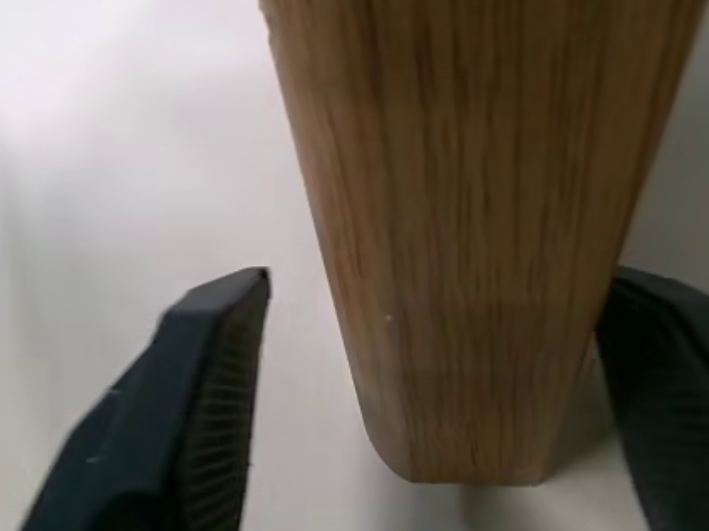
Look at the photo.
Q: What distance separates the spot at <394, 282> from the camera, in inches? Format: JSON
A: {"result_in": 2.9}
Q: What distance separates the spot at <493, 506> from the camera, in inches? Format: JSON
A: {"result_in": 4.3}
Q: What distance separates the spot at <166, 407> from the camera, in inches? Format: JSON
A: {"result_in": 2.6}
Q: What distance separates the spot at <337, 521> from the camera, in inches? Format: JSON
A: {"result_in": 4.7}
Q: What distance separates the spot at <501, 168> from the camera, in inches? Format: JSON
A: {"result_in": 2.4}
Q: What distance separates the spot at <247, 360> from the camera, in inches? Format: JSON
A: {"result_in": 3.4}
